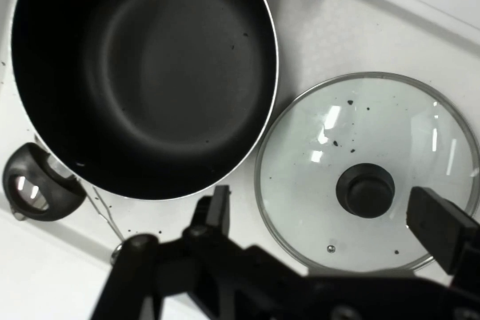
(1) If the gripper is at the image centre, which way, left or right, must it move in the image to reach the lid at (369,138)?
Solution: Right.
(2) Does the dark knob at (365,185) come before or after the image centre in a right-to-left scan?
Solution: Before.
